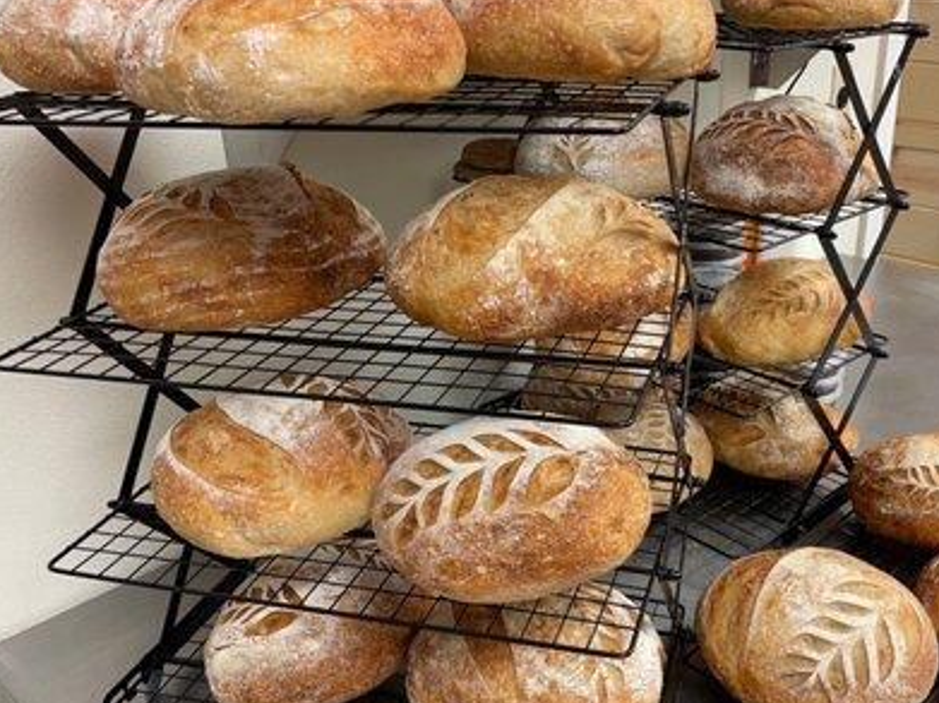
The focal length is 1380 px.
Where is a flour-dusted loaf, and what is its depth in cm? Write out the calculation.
Position in the image: (289, 39)
Opposite edges: (118, 49), (457, 29)
Span in the image = sqrt((457 - 118)**2 + (49 - 29)**2) = 340 px
Actual span ~ 24.4 cm
Depth = focal length * actual span / span in the image = 1380 * 24.4 / 340 = 99.0 cm
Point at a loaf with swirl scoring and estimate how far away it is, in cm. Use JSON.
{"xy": [582, 8], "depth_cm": 107.9}
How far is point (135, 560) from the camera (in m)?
1.480
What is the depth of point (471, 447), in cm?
119.5
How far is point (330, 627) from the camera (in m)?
1.253
